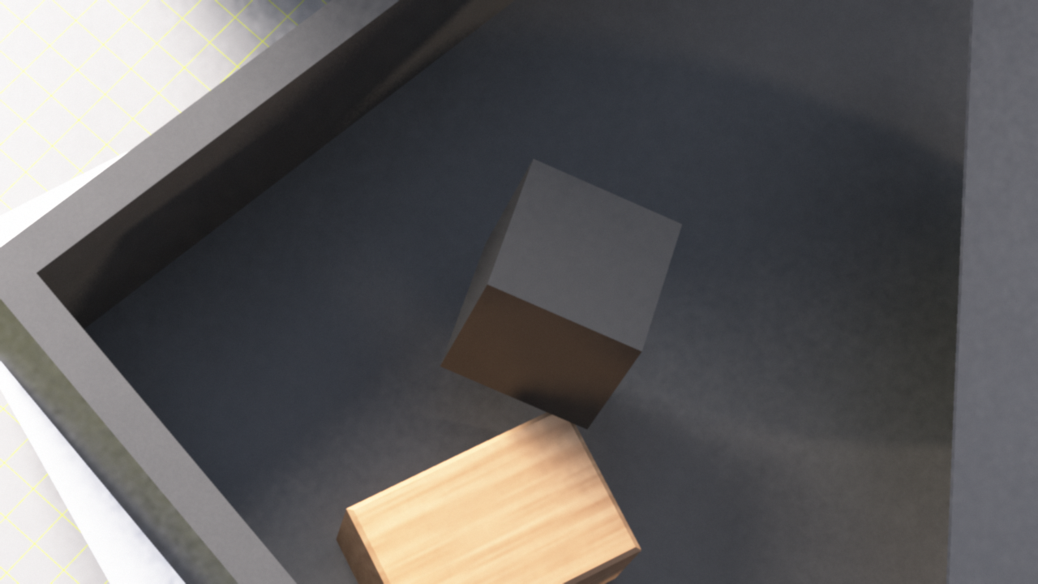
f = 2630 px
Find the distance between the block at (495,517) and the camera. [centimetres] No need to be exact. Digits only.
62
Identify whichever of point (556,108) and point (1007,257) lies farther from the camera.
point (556,108)
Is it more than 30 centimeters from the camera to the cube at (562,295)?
yep
